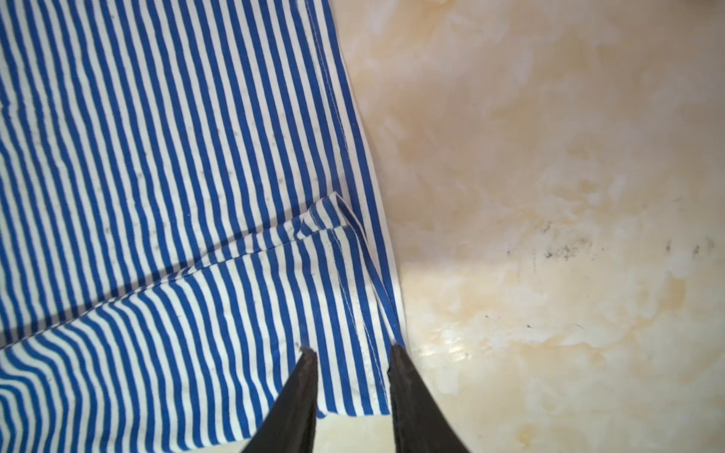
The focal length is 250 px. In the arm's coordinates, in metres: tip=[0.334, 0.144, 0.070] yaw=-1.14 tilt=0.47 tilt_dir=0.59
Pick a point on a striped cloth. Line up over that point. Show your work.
Striped cloth: at (195, 241)
Where the gripper would land: (358, 306)
Error right in the image ≈ -0.100 m
Error up in the image ≈ 0.036 m
Image right, in the arm's axes = (cos(yaw), sin(yaw)) = (cos(-1.14), sin(-1.14)) = (0.418, -0.909)
Image up, in the arm's axes = (-sin(yaw), cos(yaw)) = (0.909, 0.418)
Move = error right · image right + error up · image up = -0.100 · (0.418, -0.909) + 0.036 · (0.909, 0.418) = (-0.009, 0.106) m
New position = tip + move = (0.334, 0.144) + (-0.009, 0.106) = (0.325, 0.250) m
Length of the move = √((-0.009)² + 0.106²) = 0.106 m
Lined up already (within 0.02 m)? 0.106 ≥ 0.02, so no
